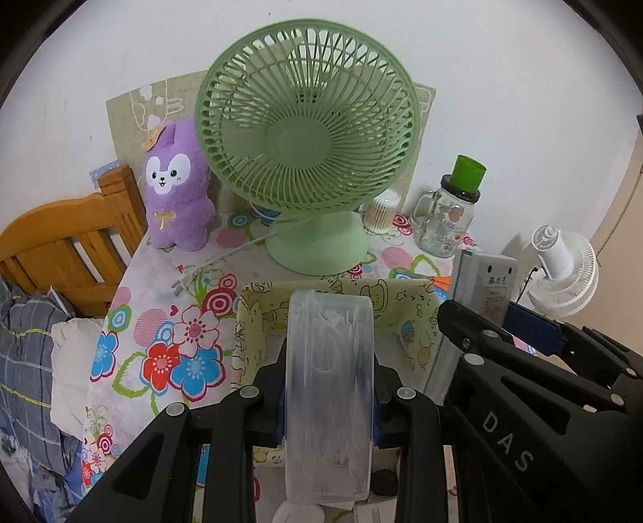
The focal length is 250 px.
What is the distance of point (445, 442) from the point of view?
0.06 metres

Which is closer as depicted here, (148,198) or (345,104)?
(345,104)

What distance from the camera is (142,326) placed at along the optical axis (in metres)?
0.28

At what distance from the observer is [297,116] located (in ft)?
0.54

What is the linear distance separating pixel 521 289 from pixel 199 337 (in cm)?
81.4

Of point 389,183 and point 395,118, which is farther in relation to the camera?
point 389,183

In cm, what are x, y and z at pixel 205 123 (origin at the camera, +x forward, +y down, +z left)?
(18.1, -15.1, 11.4)

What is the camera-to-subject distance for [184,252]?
1.244ft

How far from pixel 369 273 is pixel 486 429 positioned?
0.34 m

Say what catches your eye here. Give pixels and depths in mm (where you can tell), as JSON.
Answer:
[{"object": "yellow bin", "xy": [257, 322], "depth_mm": 236}, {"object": "clear box", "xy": [330, 362]}]

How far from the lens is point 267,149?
18.9 centimetres

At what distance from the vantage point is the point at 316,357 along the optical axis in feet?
0.27

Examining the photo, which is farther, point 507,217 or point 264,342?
point 507,217

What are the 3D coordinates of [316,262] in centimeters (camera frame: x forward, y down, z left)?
(37.4, -2.8, 1.2)

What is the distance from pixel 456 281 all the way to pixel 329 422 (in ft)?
0.32

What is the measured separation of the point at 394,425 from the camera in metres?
0.07

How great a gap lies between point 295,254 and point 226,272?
0.11m

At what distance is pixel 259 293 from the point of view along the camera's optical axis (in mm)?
227
